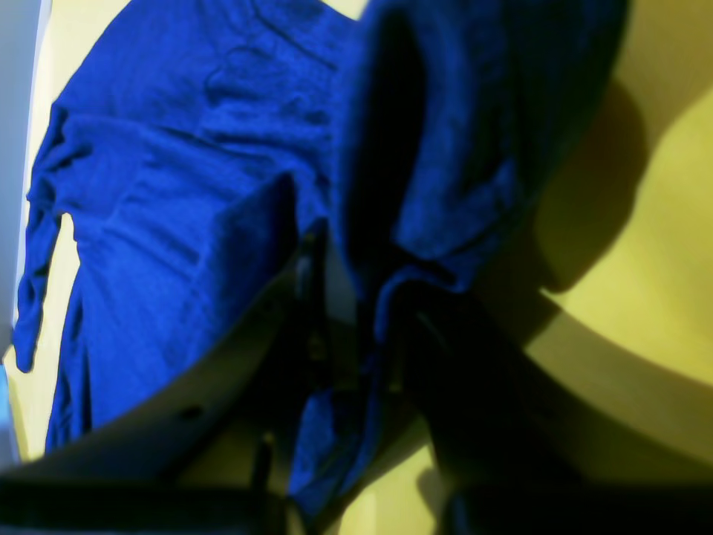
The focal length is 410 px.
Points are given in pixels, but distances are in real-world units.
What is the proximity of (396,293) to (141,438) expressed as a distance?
0.05 metres

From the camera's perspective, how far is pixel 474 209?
83 millimetres

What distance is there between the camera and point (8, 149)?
529 mm

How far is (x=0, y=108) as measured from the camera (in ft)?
1.67

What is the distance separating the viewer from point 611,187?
89 mm

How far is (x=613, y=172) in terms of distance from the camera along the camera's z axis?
8.9 centimetres

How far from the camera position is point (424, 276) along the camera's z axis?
9.0 cm

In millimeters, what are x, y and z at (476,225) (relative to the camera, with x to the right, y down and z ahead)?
(25, -9, 84)

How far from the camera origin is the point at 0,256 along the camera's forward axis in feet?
1.90

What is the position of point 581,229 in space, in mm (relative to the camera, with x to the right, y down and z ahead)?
(55, -9, 95)

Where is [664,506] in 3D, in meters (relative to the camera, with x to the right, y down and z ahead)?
(0.030, 0.023, 0.037)

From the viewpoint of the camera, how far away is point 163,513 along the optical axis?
3.8 centimetres

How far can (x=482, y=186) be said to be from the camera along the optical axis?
0.269ft
